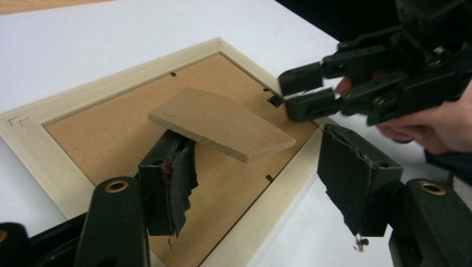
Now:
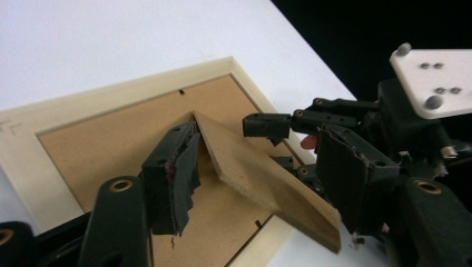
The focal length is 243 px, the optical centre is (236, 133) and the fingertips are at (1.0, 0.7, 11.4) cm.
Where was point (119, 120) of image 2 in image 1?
[116, 105]
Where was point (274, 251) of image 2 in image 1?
[289, 202]
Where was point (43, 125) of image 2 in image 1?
[48, 116]
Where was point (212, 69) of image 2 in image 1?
[200, 50]
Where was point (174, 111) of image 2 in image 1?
[168, 91]
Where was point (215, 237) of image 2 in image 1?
[224, 193]
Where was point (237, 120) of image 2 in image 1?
[233, 90]
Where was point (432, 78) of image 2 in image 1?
out of view
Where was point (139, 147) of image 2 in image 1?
[139, 124]
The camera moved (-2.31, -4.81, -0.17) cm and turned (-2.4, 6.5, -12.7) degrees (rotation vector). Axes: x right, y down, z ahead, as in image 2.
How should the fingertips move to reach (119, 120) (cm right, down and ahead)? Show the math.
In image 1: (116, 105)
Lens distortion: small
Corrected for the turn = (116, 105) rotated by (2.4, -6.5, 12.7) degrees = (90, 62)
Parallax in y = 62 - 120 = -58 px
Pixels from centre = 62 - 133 = -71 px
Depth = (focal length * move down - pixels from centre * move ahead) / parallax = (243 * (-4.81) - (-71) * (-0.17)) / (-58) = (-1168.83 - 12.07) / (-58) = -1180.9 / (-58) = 20.4 cm
Right of the camera = (x - centre x) * depth / focal length = (119 - 236) * 20.4 / 243 = -9.8 cm
Down from the camera = (y - centre y) * depth / focal length = (120 - 133) * 20.4 / 243 = -1.1 cm
From the fingertips = (right, down, depth) - fingertips = (-9.8, -1.1, 20.4) - (1.0, 0.7, 11.4) = (-10.8, -1.8, 9.0) cm
Between the fingers? no
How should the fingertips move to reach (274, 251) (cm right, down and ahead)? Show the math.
In image 1: (289, 202)
Lens distortion: small
Corrected for the turn = (289, 202) rotated by (2.4, -6.5, 12.7) degrees = (246, 197)
Parallax in y = 197 - 251 = -54 px
Pixels from centre = 197 - 133 = 64 px
Depth = (focal length * move down - pixels from centre * move ahead) / parallax = (243 * (-4.81) - 64 * (-0.17)) / (-54) = (-1168.83 - (-10.88)) / (-54) = -1157.95 / (-54) = 21.4 cm
Right of the camera ≈ 3.4 cm
Down from the camera ≈ 10.6 cm
From the fingertips = (right, down, depth) - fingertips = (3.4, 10.6, 21.4) - (1.0, 0.7, 11.4) = (2.4, 9.9, 10.0) cm
Between the fingers? no
